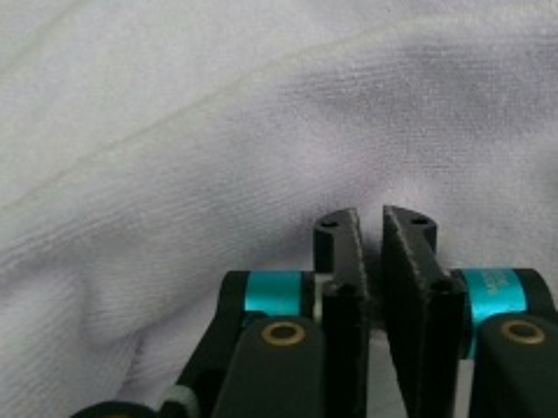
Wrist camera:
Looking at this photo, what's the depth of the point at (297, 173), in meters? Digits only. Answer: 0.108
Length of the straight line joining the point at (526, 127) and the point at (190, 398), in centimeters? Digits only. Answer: 10.7
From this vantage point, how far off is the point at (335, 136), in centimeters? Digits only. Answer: 11.5
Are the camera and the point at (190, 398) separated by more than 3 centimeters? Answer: Yes
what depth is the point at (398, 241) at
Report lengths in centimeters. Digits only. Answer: 9.1
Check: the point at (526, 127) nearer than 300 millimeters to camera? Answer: Yes
